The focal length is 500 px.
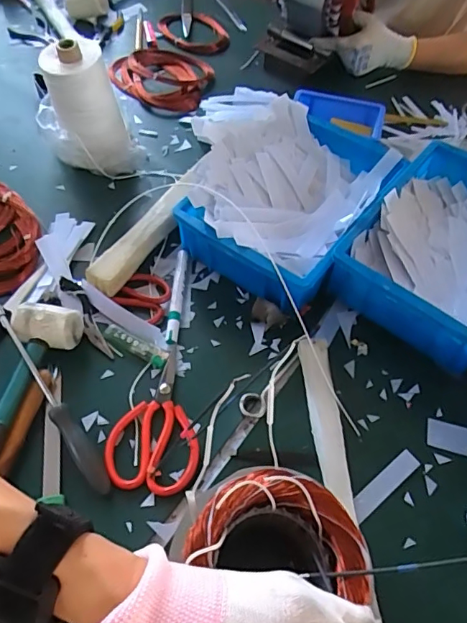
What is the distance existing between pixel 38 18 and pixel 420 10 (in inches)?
29.71

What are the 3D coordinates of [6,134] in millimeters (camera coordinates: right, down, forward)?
(-364, -283, 796)

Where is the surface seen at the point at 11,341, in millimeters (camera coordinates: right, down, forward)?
(-253, 34, 567)

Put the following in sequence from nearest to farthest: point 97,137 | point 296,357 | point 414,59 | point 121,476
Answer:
point 121,476, point 296,357, point 97,137, point 414,59

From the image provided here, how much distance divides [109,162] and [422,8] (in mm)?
701

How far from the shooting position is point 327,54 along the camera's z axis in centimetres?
90.5

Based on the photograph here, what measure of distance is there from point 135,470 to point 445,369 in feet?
1.203

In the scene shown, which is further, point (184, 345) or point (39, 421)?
point (184, 345)

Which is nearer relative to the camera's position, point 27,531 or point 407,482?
point 27,531

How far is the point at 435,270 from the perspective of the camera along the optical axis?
601 mm

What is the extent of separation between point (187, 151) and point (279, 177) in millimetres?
208

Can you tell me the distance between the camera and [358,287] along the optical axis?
57.1 cm

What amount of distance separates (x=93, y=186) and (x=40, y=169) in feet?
0.291

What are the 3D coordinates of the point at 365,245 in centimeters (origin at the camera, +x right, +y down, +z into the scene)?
(16.3, -8.1, 61.5)

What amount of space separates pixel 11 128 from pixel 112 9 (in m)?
0.391

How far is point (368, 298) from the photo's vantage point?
0.571 meters

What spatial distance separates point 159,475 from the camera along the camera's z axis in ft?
1.662

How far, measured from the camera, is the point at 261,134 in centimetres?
67.0

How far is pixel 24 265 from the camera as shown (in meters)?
0.641

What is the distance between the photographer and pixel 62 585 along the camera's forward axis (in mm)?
219

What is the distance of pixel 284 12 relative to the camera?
0.914 meters

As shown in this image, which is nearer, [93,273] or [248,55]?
[93,273]

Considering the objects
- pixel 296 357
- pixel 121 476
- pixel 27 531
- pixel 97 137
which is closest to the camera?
pixel 27 531
